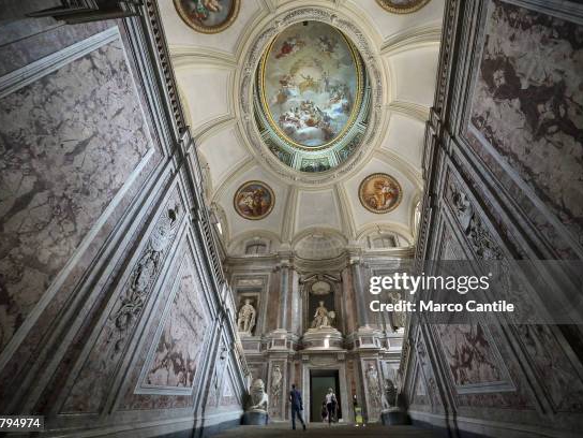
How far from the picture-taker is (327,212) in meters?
17.0

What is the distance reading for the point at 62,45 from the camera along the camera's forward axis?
9.52 feet

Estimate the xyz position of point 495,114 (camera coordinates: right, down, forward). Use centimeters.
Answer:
(234, -119, 314)

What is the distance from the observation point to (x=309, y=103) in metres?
15.5

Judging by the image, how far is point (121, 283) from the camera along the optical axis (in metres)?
3.50

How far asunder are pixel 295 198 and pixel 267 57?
748 cm

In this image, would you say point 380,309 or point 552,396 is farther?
point 380,309

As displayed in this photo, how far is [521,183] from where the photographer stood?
9.19 feet

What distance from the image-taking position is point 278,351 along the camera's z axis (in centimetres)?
1178

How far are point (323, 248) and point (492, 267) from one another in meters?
13.4

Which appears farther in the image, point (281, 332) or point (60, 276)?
point (281, 332)

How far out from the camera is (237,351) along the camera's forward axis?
750cm

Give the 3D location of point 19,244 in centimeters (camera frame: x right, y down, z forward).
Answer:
(-236, 22, 249)

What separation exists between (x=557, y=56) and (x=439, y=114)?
213 cm

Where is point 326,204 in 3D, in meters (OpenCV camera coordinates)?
(2.15, -0.88, 16.95)

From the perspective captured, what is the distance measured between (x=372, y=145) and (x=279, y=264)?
8.16 m

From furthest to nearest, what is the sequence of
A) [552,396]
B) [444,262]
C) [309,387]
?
1. [309,387]
2. [444,262]
3. [552,396]

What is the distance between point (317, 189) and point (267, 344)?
29.1 feet

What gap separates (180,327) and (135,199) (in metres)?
2.33

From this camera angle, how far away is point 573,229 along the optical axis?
2270 millimetres

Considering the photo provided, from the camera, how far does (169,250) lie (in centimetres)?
459

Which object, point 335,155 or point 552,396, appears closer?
point 552,396

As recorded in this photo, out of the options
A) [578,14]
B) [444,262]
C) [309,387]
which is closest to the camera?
[578,14]
